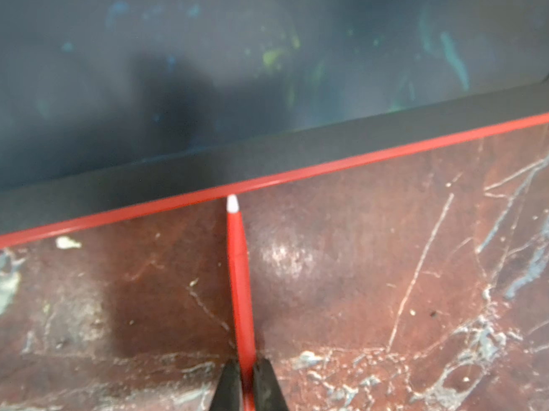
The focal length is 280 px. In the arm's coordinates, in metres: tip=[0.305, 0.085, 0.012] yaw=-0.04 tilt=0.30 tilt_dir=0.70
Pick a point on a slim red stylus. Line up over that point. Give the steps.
Slim red stylus: at (238, 278)
Where the gripper would land: (246, 373)
Offset right in the image ≈ -0.003 m
Offset up in the image ≈ 0.035 m
Image right, in the arm's axes = (cos(yaw), sin(yaw)) = (cos(-0.04), sin(-0.04)) = (0.999, -0.040)
Image up, in the arm's axes = (-sin(yaw), cos(yaw)) = (0.040, 0.999)
Move = offset right · image right + offset up · image up = -0.003 · (0.999, -0.040) + 0.035 · (0.040, 0.999) = (-0.002, 0.035) m
New position = tip + move = (0.305, 0.085) + (-0.002, 0.035) = (0.303, 0.120) m
Length of the move = √((-0.002)² + 0.035²) = 0.035 m
Lined up to begin with (within 0.02 m)? 0.035 ≥ 0.02, so no
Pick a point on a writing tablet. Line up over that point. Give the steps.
Writing tablet: at (284, 161)
Where the gripper would land: (246, 373)
Offset right in the image ≈ 0.009 m
Offset up in the image ≈ 0.066 m
Image right, in the arm's axes = (cos(yaw), sin(yaw)) = (cos(-0.04), sin(-0.04)) = (0.999, -0.040)
Image up, in the arm's axes = (-sin(yaw), cos(yaw)) = (0.040, 0.999)
Move = offset right · image right + offset up · image up = 0.009 · (0.999, -0.040) + 0.066 · (0.040, 0.999) = (0.012, 0.066) m
New position = tip + move = (0.305, 0.085) + (0.012, 0.066) = (0.317, 0.151) m
Length of the move = √(0.012² + 0.066²) = 0.067 m
Lined up to begin with (within 0.02 m)? 0.067 ≥ 0.02, so no
